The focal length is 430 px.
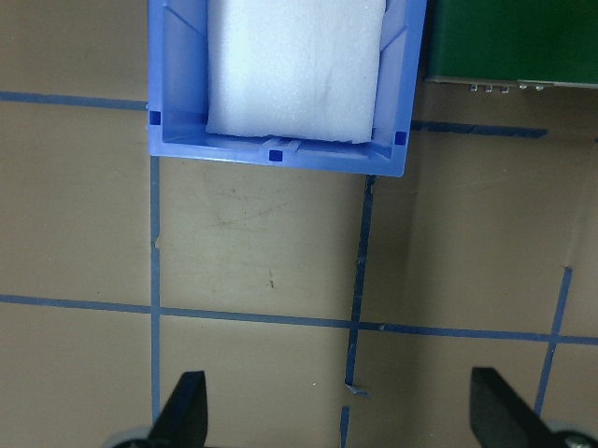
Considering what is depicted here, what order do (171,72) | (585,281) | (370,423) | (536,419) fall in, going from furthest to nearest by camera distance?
(370,423) > (585,281) > (171,72) > (536,419)

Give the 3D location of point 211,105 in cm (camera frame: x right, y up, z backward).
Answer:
(-9.1, 11.8, -42.9)

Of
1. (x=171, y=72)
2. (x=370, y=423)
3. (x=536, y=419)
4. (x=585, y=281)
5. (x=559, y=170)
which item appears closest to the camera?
(x=536, y=419)

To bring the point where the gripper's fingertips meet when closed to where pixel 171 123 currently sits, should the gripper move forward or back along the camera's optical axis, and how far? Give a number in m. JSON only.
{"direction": "forward", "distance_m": 0.183}

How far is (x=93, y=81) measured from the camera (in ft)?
1.473

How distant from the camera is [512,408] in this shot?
4.64 inches

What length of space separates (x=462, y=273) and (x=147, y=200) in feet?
1.198

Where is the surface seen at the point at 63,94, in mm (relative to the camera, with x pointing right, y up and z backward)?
(-252, 135, -453)

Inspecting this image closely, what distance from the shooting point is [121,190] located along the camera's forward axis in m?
0.476

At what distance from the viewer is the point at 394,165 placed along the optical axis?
32.9 cm

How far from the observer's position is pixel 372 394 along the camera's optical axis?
53.3cm

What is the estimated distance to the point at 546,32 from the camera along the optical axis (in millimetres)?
374

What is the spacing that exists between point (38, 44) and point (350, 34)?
31.8cm

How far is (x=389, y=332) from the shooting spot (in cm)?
51.3

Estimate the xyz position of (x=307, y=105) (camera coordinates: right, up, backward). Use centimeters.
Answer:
(0.5, 11.7, -42.9)

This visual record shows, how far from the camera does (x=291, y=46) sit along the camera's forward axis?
41.7 centimetres

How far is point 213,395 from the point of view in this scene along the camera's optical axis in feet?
1.759

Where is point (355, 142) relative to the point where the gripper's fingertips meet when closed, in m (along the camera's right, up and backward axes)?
(0.041, 0.140, -0.277)

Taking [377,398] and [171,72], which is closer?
[171,72]

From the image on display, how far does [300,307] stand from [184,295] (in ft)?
0.446

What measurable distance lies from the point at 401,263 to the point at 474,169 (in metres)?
0.130

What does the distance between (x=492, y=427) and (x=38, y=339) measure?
0.550m

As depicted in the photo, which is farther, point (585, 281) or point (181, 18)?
point (585, 281)

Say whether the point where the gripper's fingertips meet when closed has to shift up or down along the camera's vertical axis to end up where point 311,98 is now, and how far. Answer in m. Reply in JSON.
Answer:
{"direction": "up", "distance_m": 0.182}

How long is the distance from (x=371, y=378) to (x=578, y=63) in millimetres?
397

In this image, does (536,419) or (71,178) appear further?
(71,178)

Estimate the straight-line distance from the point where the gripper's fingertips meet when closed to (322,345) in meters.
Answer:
0.369
